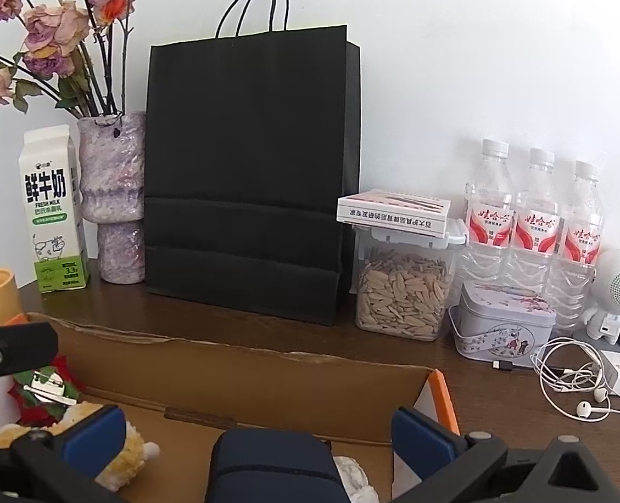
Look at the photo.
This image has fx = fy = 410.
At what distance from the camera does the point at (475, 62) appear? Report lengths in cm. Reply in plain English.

Along the camera's viewing axis, the point at (475, 62) is 44.6 cm out.

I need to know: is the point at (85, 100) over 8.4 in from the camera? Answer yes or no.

yes

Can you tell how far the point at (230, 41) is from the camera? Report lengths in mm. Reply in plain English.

The camera is separated from the point at (230, 41) by 422 mm.

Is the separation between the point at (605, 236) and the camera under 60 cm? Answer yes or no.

yes

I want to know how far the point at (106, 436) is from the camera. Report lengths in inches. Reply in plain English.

From the viewpoint of this photo, the point at (106, 436) is 3.9 in away.

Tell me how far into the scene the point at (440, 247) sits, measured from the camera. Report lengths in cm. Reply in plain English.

The estimated depth of the point at (440, 247) from the camera is 38.9 cm.

